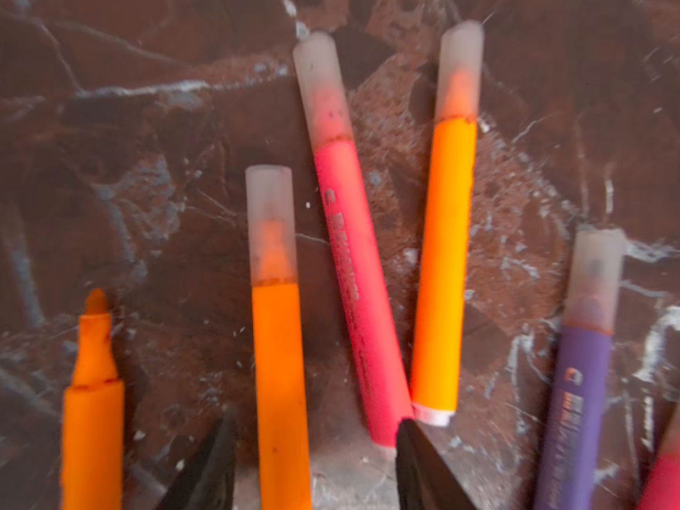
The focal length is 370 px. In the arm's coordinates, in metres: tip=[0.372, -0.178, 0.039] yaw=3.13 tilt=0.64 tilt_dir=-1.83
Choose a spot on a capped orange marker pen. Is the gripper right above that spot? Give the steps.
Capped orange marker pen: pixel (281, 359)
Spot straight below the gripper: (302, 420)
Gap right in the image ~ -0.006 m
Gap up in the image ~ 0.018 m
Image right, in the arm's axes = (cos(yaw), sin(yaw)) = (cos(3.13), sin(3.13)) = (-1.000, 0.012)
Image up, in the arm's axes = (-sin(yaw), cos(yaw)) = (-0.012, -1.000)
Move = gap right * image right + gap up * image up = -0.006 * (-1.000, 0.012) + 0.018 * (-0.012, -1.000) = (0.006, -0.018) m
Target = tip + move = (0.372, -0.178) + (0.006, -0.018) = (0.378, -0.196) m
Distance to move = sqrt(0.006**2 + (-0.018)**2) = 0.019 m
Lined up (within 0.02 m)? 0.019 < 0.02, so yes
